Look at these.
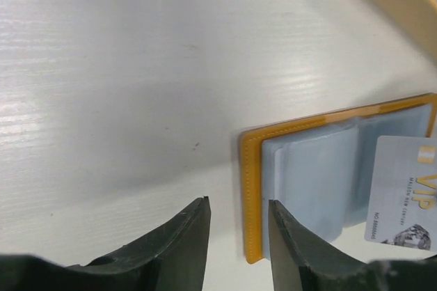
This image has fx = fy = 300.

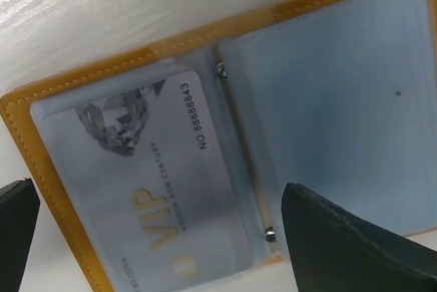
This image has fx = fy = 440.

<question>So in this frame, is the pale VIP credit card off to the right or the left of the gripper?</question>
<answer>left</answer>
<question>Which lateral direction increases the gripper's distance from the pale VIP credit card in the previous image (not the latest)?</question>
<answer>left</answer>
